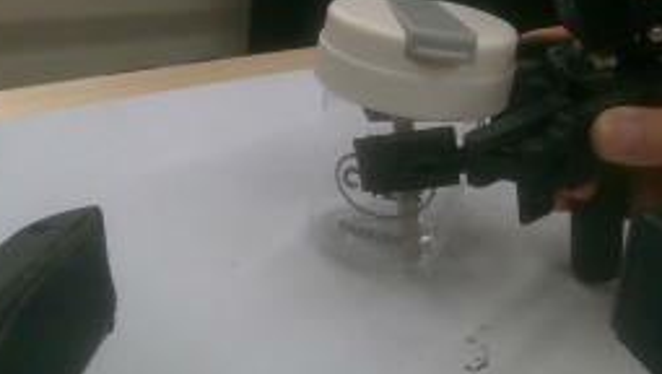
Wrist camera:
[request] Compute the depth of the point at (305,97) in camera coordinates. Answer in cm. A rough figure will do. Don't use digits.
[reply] Forty-six centimetres
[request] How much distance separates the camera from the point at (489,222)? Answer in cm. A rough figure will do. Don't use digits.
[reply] Thirty-three centimetres
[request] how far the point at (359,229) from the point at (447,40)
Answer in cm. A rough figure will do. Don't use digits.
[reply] Nine centimetres
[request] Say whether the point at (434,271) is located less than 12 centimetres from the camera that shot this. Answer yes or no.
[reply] No
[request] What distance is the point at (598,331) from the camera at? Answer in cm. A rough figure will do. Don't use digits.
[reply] Twenty-six centimetres
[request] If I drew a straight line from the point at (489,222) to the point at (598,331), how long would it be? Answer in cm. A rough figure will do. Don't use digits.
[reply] Nine centimetres
